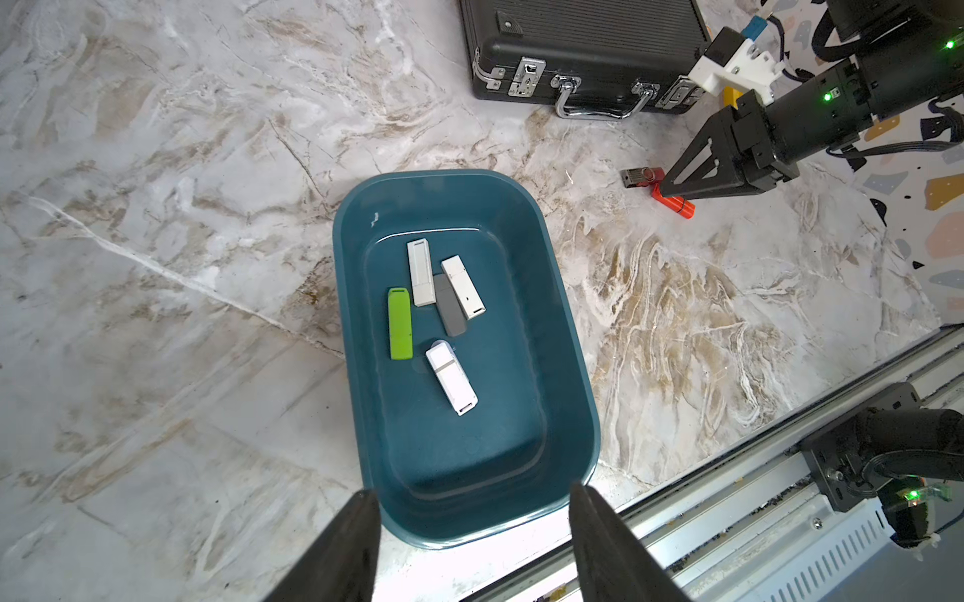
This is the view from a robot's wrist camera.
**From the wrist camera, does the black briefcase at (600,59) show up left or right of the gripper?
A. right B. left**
A

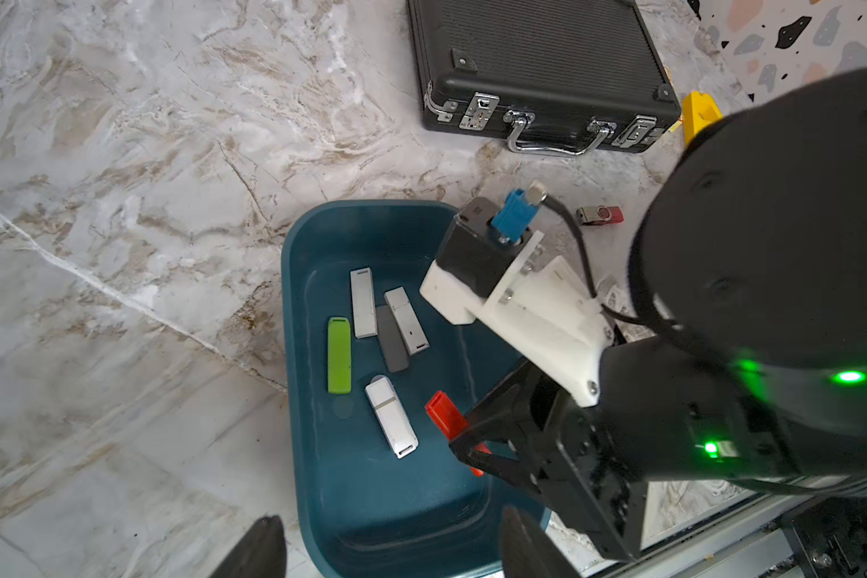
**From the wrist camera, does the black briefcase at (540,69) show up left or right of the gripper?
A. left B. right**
B

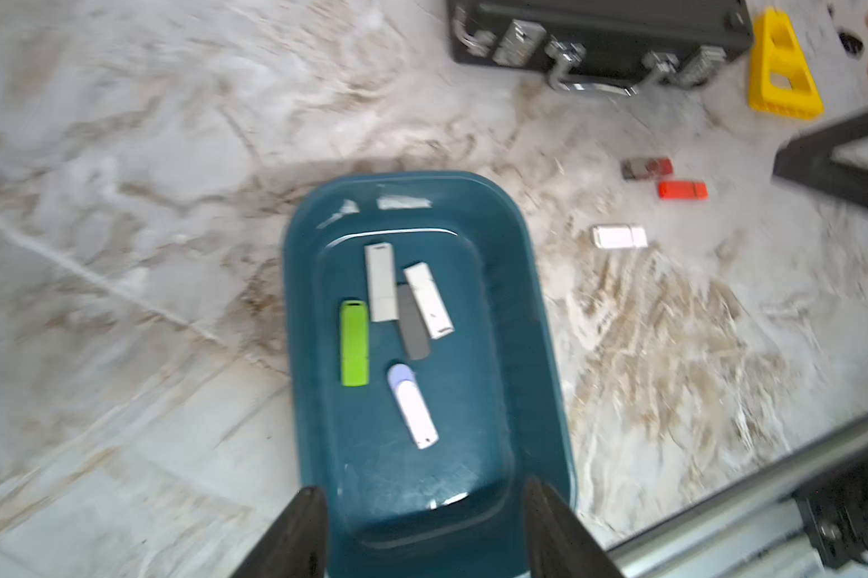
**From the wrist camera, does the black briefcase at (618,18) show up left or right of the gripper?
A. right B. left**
A

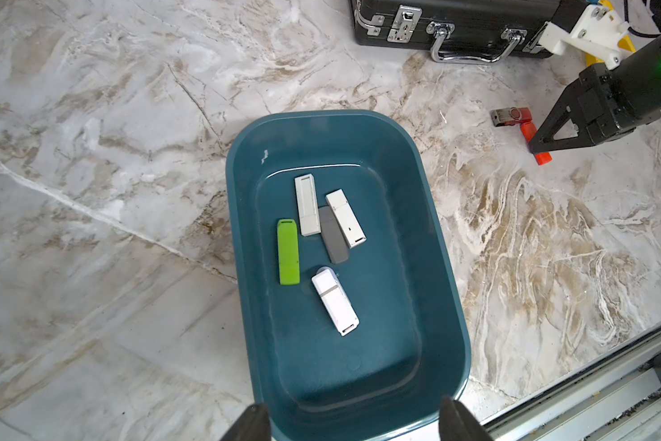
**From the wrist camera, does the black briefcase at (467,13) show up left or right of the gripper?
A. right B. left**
A

